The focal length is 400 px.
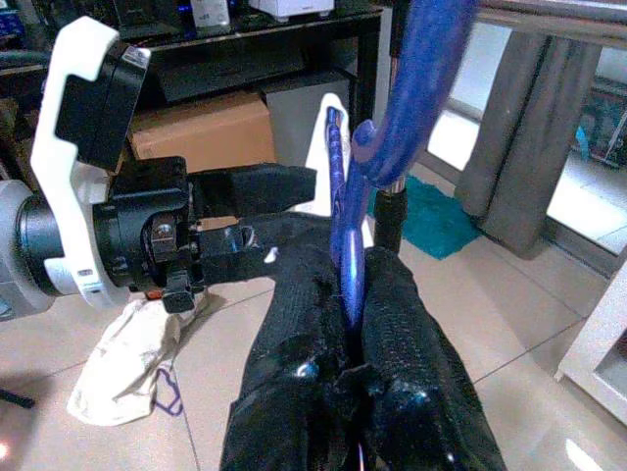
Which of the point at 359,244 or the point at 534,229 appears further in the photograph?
the point at 534,229

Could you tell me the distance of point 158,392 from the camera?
0.99m

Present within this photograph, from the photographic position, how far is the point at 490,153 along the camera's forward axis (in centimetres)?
102.5

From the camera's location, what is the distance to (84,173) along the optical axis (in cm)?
14.2

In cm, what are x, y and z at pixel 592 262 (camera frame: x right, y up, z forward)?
(79.7, -8.7, 110.2)

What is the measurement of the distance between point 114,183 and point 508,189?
107.7cm

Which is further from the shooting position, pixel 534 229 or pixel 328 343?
pixel 534 229

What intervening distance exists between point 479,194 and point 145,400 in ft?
3.37

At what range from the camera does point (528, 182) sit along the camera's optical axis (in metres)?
0.99

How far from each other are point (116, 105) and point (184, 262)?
6.1cm

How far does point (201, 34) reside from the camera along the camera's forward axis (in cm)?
103.7

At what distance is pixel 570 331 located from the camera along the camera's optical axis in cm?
97.7

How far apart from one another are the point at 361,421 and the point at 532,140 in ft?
3.52

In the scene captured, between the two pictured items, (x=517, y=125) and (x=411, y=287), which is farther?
(x=517, y=125)

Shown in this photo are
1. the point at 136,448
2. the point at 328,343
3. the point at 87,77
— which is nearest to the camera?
the point at 328,343

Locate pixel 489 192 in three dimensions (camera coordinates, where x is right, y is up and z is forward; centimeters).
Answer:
(49.4, 10.7, 108.4)

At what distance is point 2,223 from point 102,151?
0.153ft

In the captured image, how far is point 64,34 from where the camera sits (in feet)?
0.39

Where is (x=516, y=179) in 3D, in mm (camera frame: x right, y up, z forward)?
(535, 136, 1015)

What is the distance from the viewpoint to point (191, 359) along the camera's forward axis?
1041 mm

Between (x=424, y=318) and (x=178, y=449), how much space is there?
3.294ft

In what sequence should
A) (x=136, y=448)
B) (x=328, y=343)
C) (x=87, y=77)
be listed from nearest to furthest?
(x=328, y=343), (x=87, y=77), (x=136, y=448)

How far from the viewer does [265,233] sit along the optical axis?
0.15 m
